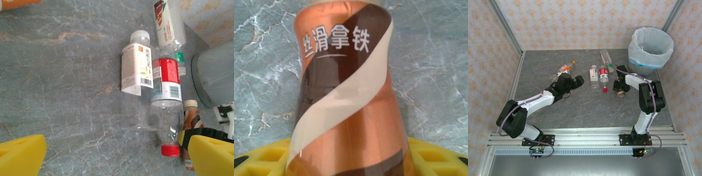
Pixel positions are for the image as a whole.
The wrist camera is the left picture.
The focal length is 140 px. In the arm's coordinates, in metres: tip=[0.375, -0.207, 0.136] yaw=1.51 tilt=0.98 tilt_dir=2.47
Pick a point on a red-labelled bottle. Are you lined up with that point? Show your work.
Red-labelled bottle: pixel (167, 82)
Where the gripper would land if lowered straight down: (56, 136)
Offset right in the image ~ 0.185 m
Offset up in the image ~ 0.098 m
Image right, in the arm's axes = (cos(yaw), sin(yaw)) = (cos(1.51), sin(1.51)) = (0.061, 0.998)
Image up, in the arm's axes = (-sin(yaw), cos(yaw)) = (-0.998, 0.061)
Move = offset right * image right + offset up * image up = 0.185 * (0.061, 0.998) + 0.098 * (-0.998, 0.061) = (-0.087, 0.191) m
Target = tip + move = (0.375, -0.207) + (-0.087, 0.191) = (0.288, -0.016) m
Distance to move = sqrt((-0.087)**2 + 0.191**2) = 0.210 m
Lined up (within 0.02 m)? 0.210 >= 0.02, so no
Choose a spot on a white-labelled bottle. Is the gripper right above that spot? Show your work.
White-labelled bottle: pixel (136, 69)
Where the gripper would land if lowered straight down: (56, 136)
Offset right in the image ~ 0.106 m
Offset up in the image ~ 0.107 m
Image right, in the arm's axes = (cos(yaw), sin(yaw)) = (cos(1.51), sin(1.51)) = (0.061, 0.998)
Image up, in the arm's axes = (-sin(yaw), cos(yaw)) = (-0.998, 0.061)
Move = offset right * image right + offset up * image up = 0.106 * (0.061, 0.998) + 0.107 * (-0.998, 0.061) = (-0.100, 0.112) m
Target = tip + move = (0.375, -0.207) + (-0.100, 0.112) = (0.275, -0.095) m
Distance to move = sqrt((-0.100)**2 + 0.112**2) = 0.150 m
Lined up (within 0.02 m)? 0.150 >= 0.02, so no
